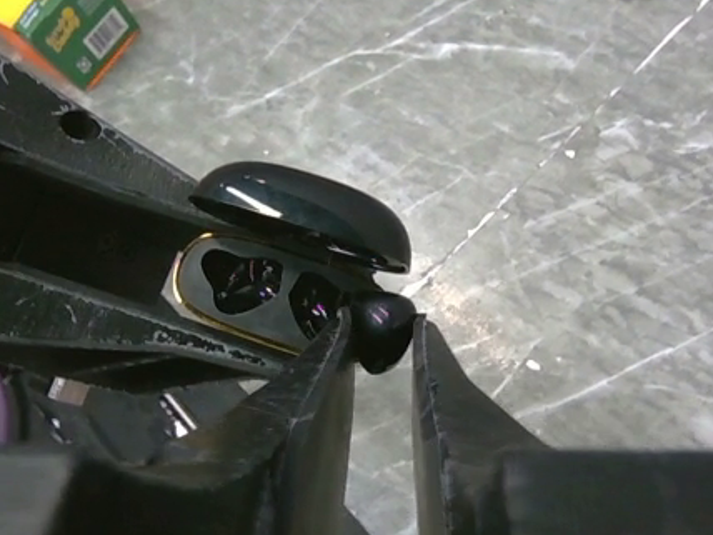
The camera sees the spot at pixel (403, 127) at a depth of 0.453 m.
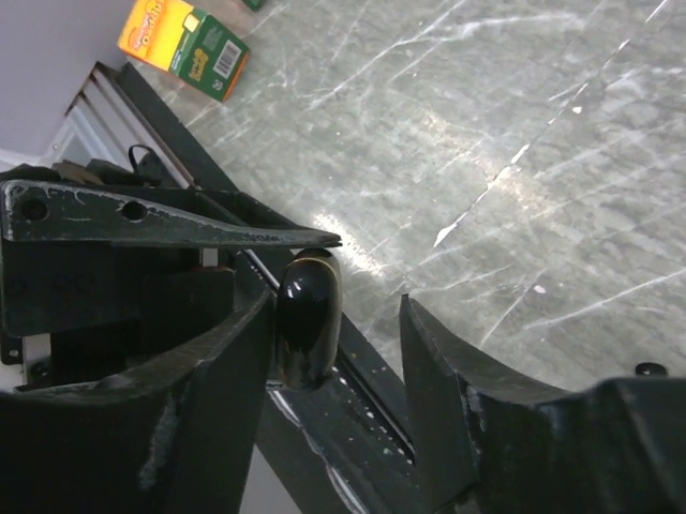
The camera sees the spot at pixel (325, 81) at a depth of 0.430 m.
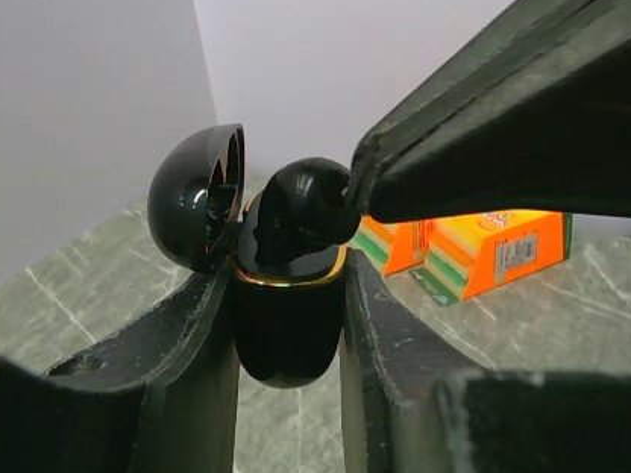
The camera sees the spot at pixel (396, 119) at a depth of 0.095 m.
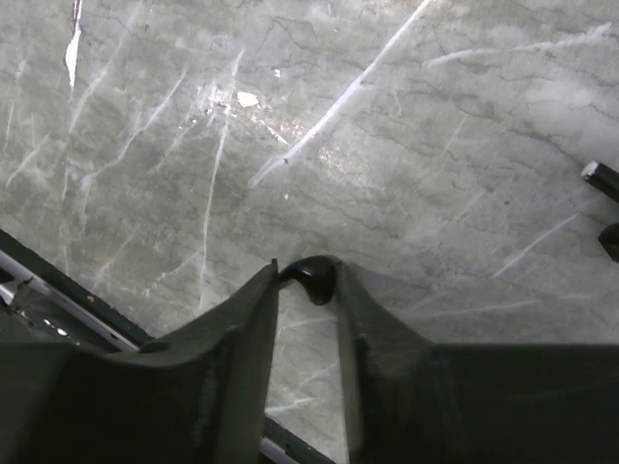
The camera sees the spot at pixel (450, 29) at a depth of 0.112 m.
